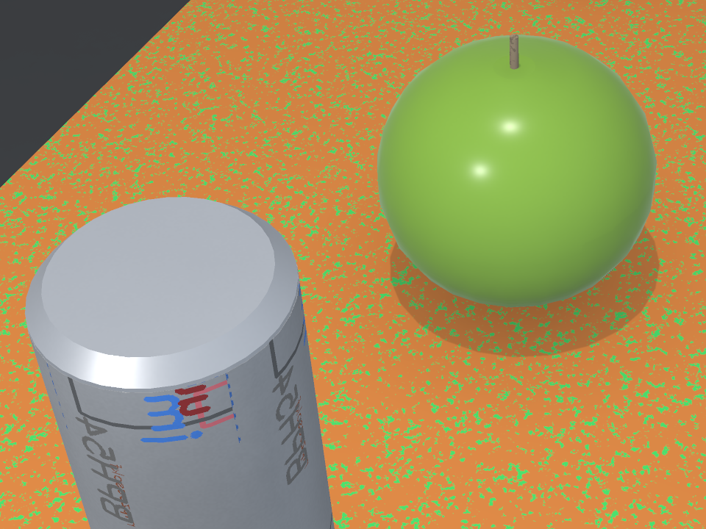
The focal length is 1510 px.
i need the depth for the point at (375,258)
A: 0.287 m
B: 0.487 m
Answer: B: 0.487 m
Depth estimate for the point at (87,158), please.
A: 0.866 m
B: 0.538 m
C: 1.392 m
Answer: B: 0.538 m
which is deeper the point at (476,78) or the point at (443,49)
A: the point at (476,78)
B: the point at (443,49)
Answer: B: the point at (443,49)
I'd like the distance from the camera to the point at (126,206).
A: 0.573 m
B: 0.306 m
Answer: B: 0.306 m
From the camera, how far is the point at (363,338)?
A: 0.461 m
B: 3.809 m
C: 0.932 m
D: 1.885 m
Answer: A: 0.461 m
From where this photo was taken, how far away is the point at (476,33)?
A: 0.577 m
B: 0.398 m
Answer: A: 0.577 m
